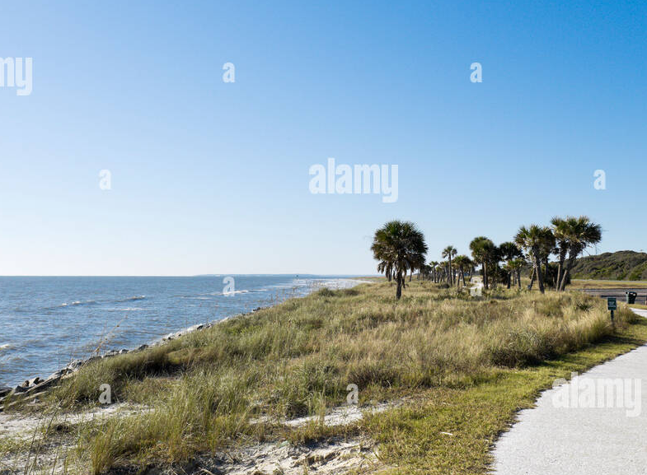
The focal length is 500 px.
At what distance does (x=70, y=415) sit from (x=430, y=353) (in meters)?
8.07

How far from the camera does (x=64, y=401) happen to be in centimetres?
1050

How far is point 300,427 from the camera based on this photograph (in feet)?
25.9

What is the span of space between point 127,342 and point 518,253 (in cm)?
5381

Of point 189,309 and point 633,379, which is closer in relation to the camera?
point 633,379

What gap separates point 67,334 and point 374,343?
2291cm

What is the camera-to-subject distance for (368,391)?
34.1 feet

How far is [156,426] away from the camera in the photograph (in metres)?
7.82

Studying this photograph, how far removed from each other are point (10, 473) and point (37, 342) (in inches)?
913

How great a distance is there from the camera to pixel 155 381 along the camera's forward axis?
12779 mm

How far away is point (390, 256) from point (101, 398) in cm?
3289

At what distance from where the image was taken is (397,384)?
1086 centimetres

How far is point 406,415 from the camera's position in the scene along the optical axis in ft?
26.9

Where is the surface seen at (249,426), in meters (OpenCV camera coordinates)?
(-1.16, 3.04, 8.16)

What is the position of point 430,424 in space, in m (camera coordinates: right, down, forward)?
(1.68, 2.89, 7.68)

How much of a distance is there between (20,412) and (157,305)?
163ft

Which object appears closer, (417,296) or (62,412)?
(62,412)

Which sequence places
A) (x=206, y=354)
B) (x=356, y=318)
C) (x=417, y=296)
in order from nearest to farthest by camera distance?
(x=206, y=354), (x=356, y=318), (x=417, y=296)

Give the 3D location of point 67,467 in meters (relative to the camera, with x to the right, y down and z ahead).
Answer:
(-3.21, 2.90, 6.58)

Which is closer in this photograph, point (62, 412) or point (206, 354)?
point (62, 412)

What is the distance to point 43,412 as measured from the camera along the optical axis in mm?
10799

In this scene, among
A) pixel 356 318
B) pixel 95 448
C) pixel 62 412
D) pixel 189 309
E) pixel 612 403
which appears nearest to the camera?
pixel 95 448

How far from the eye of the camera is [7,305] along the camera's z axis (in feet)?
185
